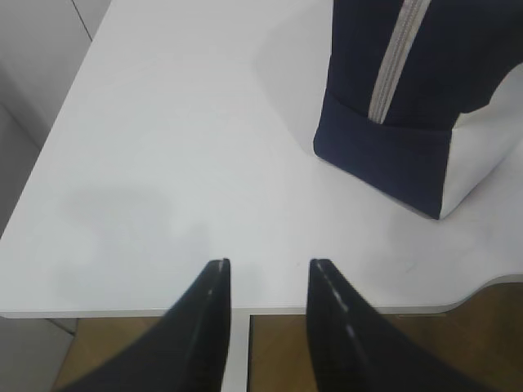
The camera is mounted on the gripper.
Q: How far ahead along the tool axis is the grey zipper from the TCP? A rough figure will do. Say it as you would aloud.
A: Fourteen centimetres
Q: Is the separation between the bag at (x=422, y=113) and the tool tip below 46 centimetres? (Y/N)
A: Y
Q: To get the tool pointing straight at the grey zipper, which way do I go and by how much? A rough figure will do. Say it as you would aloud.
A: Right eight centimetres, then up seven centimetres
